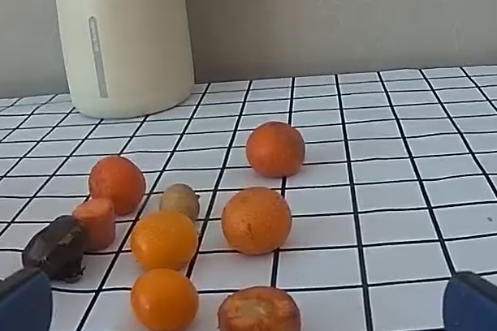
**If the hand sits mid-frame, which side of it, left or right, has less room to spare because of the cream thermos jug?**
Left.

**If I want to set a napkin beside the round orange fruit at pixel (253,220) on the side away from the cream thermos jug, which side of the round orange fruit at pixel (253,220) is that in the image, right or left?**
Right.

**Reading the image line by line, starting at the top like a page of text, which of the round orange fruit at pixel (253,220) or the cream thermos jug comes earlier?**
The cream thermos jug.

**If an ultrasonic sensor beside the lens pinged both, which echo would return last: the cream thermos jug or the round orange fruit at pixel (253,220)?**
The cream thermos jug.

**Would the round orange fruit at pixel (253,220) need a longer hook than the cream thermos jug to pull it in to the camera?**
No.

